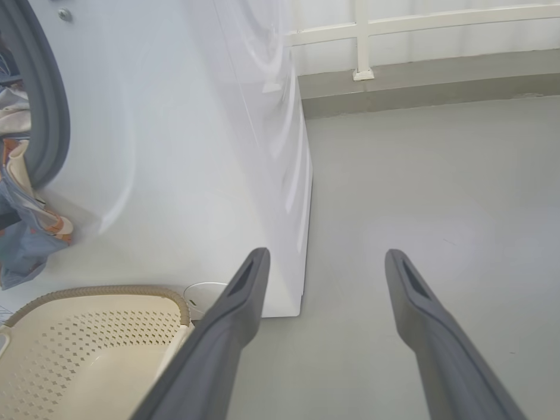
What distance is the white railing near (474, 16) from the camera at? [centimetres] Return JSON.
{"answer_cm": 70}

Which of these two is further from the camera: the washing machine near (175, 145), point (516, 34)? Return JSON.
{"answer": "point (516, 34)"}

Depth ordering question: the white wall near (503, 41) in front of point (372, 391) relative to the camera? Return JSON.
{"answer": false}

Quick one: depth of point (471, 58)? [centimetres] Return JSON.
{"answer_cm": 82}

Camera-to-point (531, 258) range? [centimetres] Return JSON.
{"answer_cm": 41}

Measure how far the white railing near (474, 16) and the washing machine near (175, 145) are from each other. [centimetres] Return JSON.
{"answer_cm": 90}

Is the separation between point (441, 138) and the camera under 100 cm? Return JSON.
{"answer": true}

